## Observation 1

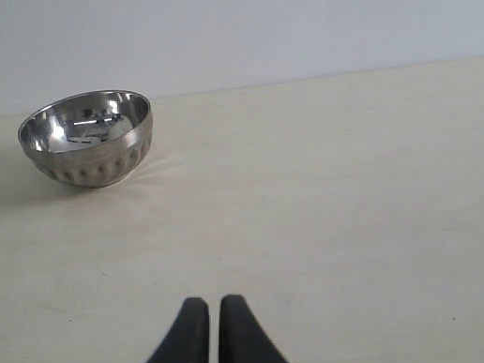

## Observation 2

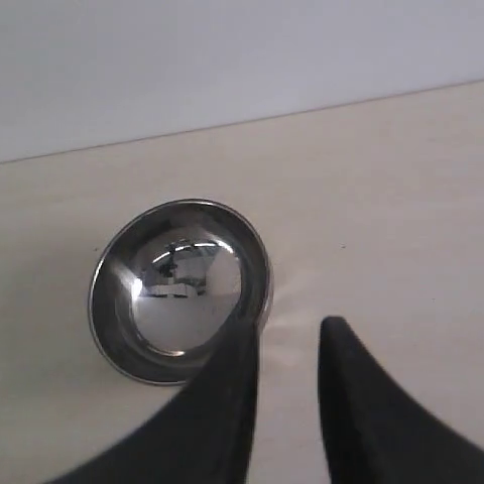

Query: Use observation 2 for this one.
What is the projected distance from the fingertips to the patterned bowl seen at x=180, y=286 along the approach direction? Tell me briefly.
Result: 9.3 inches.
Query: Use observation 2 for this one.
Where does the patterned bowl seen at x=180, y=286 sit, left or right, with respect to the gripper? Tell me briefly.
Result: Left, that's it.
